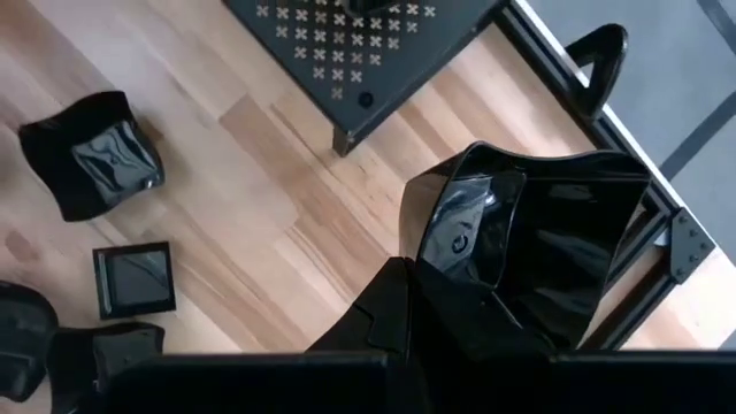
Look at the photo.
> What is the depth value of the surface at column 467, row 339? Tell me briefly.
Depth: 6.1 centimeters.
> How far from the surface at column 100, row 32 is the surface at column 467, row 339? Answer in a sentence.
It comes to 40.4 centimeters.
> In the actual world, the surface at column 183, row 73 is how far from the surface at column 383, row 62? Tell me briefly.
Best guess: 21.0 centimeters.
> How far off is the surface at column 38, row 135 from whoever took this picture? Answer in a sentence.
The depth is 30.0 centimeters.
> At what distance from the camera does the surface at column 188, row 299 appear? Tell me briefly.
About 34.3 centimeters from the camera.
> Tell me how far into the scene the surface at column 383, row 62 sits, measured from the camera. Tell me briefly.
Estimated at 22.9 centimeters.
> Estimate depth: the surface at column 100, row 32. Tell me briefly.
Looks like 32.1 centimeters.
